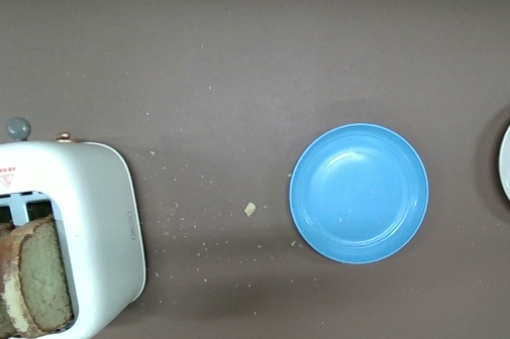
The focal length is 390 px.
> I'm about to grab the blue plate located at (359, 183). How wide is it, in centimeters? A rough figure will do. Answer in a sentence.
Measured across, the blue plate located at (359, 183) comes to 20 cm.
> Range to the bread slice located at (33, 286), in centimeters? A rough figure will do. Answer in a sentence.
From the lens, the bread slice located at (33, 286) is about 35 cm away.
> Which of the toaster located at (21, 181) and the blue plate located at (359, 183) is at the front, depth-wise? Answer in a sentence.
In the comparison between the toaster located at (21, 181) and the blue plate located at (359, 183), the closer to the camera is the toaster.
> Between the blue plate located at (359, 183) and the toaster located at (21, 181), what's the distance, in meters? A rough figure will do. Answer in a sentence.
The vector from the blue plate located at (359, 183) to the toaster located at (21, 181) has a length of 0.41 m.
